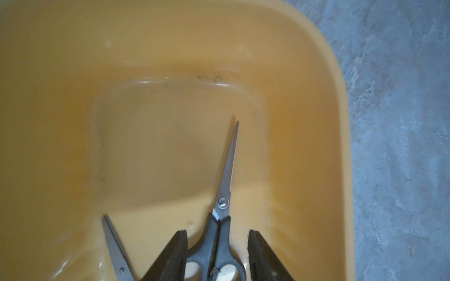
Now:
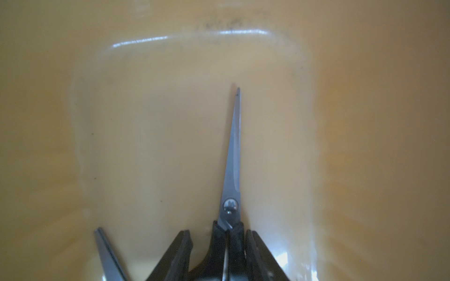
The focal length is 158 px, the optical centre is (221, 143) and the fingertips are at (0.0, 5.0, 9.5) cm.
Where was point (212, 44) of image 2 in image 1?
[202, 89]
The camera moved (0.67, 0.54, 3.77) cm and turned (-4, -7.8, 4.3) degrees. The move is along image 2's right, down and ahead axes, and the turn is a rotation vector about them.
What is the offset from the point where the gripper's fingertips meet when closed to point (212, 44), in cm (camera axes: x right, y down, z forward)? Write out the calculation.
In image 1: (202, 89)
Lens distortion: small
Without the rotation = (202, 89) rotated by (4, 7.8, -4.3) degrees = (219, 78)
Parallax in y = 78 - 44 = 34 px
Pixels from centre = 78 - 143 = -65 px
Depth = (focal length × move down - pixels from centre × move ahead) / parallax = (158 × 0.54 - (-65) × 3.77) / 34 = (85.32 - (-245.05)) / 34 = 330.37 / 34 = 9.7 cm
Right of the camera ≈ -0.5 cm
Down from the camera ≈ -5.7 cm
Offset = (right, down, depth) - fingertips = (-0.5, -5.7, 9.7) - (0.0, 5.0, 9.5) = (-0.5, -10.7, 0.2) cm
Between the fingers? no
